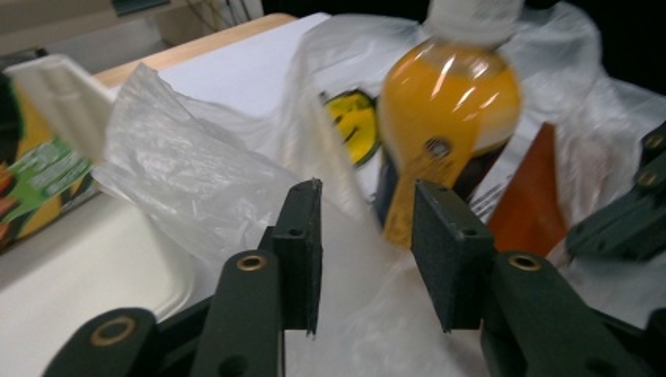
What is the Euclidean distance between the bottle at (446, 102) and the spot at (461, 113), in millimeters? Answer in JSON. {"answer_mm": 7}
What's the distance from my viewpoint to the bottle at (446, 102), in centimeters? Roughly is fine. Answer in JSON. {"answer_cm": 13}
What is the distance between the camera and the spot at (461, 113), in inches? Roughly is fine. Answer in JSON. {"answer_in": 5}
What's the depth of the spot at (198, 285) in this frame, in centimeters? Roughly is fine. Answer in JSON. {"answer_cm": 21}
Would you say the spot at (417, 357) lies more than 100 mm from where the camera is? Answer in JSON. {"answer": true}
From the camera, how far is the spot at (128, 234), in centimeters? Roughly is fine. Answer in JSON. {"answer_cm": 24}
